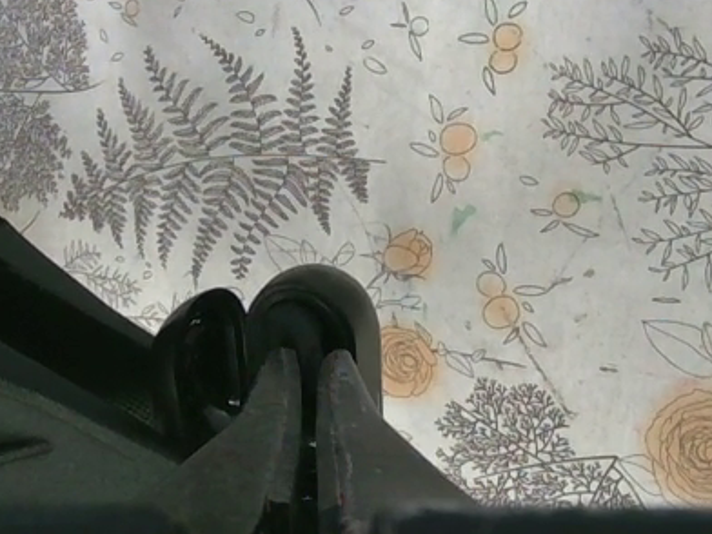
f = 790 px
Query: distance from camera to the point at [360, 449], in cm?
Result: Depth: 9.5 cm.
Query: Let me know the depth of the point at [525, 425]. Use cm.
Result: The depth is 27.1 cm.
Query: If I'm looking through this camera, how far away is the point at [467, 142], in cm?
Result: Roughly 27.1 cm from the viewpoint.
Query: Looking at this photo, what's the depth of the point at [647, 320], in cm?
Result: Maybe 25.1 cm.
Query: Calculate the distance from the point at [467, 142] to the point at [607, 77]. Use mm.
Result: Straight line: 49 mm.
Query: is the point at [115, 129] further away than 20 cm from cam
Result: Yes.
